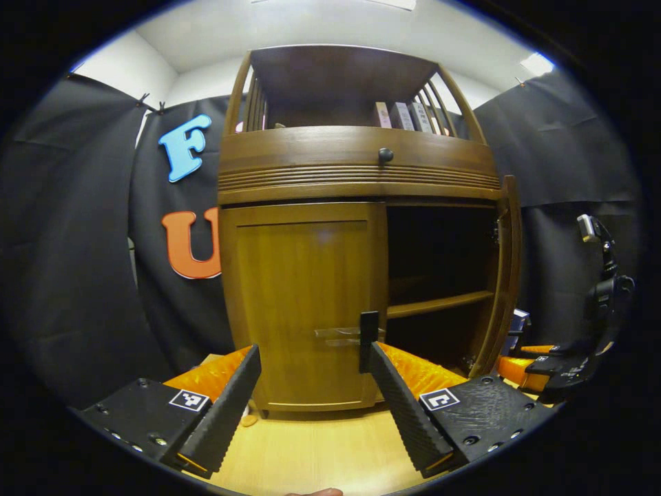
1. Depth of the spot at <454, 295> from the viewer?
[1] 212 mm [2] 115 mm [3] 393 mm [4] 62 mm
[3]
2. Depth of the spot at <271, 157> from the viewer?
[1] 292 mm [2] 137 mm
[1]
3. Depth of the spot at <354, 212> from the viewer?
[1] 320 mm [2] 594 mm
[1]
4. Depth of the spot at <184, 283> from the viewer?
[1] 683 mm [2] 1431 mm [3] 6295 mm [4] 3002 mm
[1]
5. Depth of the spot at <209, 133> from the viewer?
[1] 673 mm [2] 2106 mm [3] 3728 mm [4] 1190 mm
[1]
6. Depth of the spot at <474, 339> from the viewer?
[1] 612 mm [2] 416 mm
[2]
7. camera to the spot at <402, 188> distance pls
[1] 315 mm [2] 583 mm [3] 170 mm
[1]
